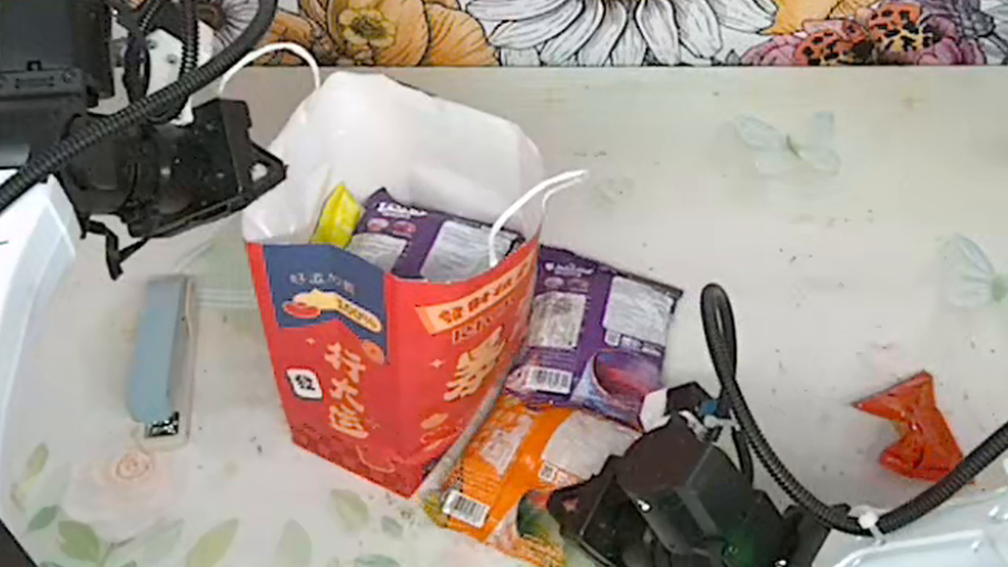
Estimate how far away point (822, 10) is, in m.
1.223
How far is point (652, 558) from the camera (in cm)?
78.1
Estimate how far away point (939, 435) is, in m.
0.968
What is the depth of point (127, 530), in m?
0.927
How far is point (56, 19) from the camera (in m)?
0.642
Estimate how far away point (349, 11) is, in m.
1.218
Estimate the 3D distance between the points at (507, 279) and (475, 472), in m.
0.212
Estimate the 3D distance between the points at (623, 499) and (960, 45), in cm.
70.0
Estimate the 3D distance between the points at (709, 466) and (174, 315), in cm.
51.4
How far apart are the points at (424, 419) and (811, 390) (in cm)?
34.4
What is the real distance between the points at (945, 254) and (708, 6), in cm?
34.4
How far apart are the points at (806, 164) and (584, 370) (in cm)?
35.0
